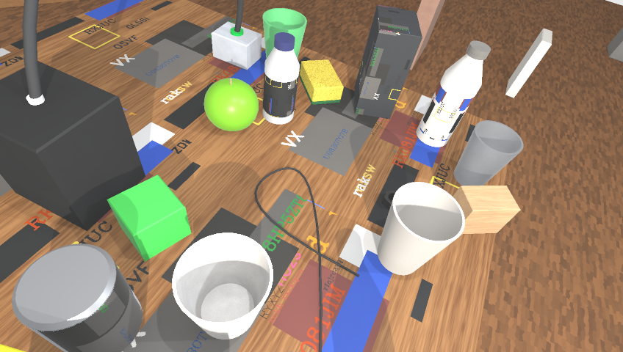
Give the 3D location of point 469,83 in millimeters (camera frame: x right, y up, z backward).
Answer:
(233, 136, -528)

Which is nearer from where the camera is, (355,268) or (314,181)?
(355,268)

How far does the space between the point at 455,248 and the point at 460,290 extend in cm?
6.1

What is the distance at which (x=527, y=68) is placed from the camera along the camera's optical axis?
2.06 meters

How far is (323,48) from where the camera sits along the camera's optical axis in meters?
2.27

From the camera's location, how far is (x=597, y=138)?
2052 millimetres

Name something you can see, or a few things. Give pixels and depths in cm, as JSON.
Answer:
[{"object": "bottle", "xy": [453, 96], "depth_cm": 54.6}, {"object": "block", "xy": [485, 207], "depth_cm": 46.9}, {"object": "can", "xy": [78, 301], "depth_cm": 28.2}, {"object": "cup", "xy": [222, 283], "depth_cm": 41.2}]

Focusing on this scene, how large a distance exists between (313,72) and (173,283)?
1.499 ft

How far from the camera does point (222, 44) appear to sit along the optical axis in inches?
26.50

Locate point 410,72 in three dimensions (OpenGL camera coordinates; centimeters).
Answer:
(61.6, 64.4, -222.6)

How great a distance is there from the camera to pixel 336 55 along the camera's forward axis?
223.9 centimetres

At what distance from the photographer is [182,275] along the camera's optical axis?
13.38 inches

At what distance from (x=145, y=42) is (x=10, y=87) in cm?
36.9

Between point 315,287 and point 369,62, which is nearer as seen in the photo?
point 315,287

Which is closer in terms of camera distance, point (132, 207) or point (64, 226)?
point (132, 207)

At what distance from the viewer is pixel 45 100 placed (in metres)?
0.37

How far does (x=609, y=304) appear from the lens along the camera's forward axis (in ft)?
4.49

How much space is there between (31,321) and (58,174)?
0.500 ft
